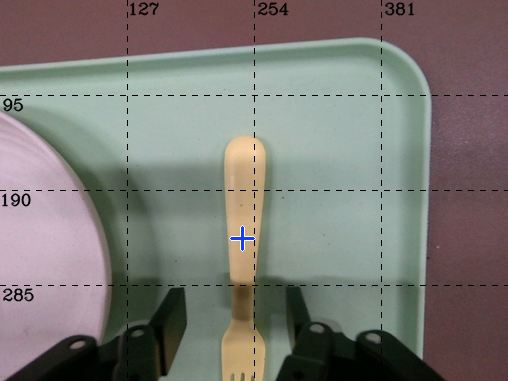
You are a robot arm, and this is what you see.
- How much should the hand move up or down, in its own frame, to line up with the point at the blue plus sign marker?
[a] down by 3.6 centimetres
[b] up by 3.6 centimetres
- [b]
